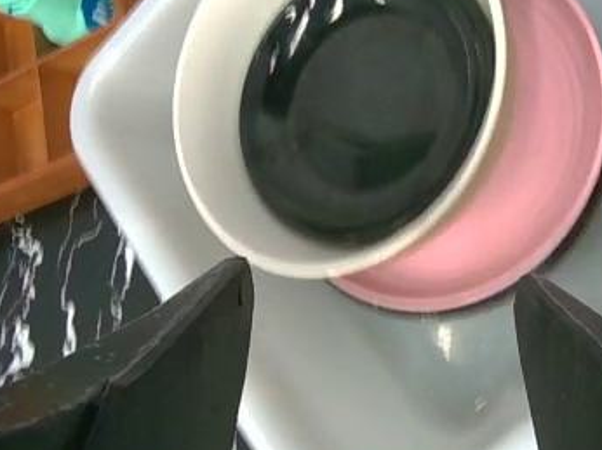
How far forward is the plastic bin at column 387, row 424, measured from the fingertips along where the gripper points? Round it.
=> 6 cm.
